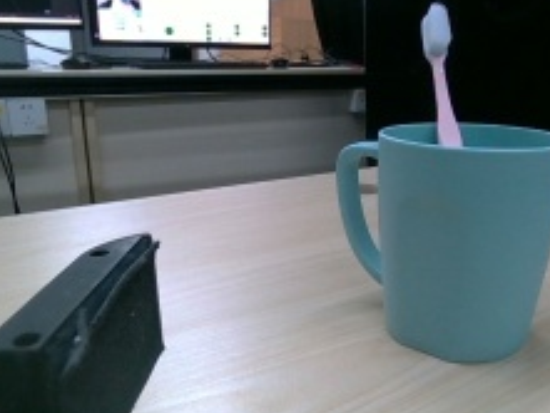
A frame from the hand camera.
Of the mug seen at column 461, row 240 and the spot at column 150, row 349, the camera is closer to the spot at column 150, row 349.
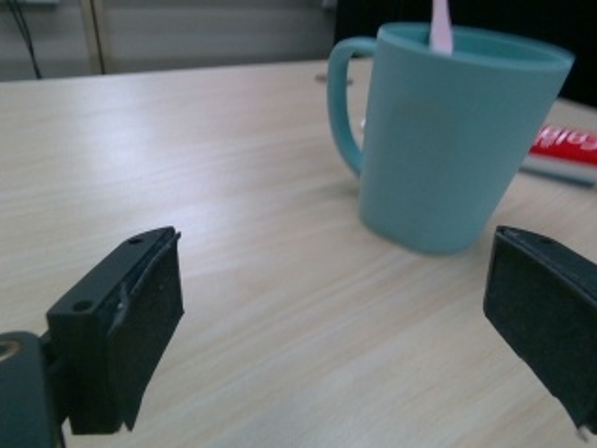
Of the spot at column 528, row 348 and the mug seen at column 446, row 131, the camera is closer to the spot at column 528, row 348.
